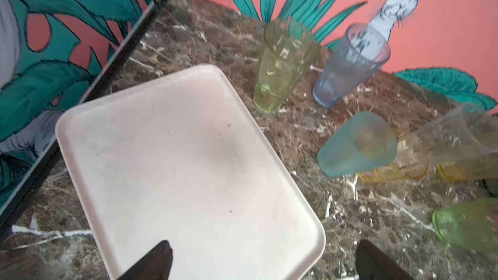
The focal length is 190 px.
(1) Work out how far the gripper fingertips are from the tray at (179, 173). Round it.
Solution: roughly 25 centimetres
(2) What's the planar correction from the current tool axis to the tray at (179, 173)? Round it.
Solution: 13 centimetres left, 9 centimetres down
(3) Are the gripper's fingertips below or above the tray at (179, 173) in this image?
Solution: below
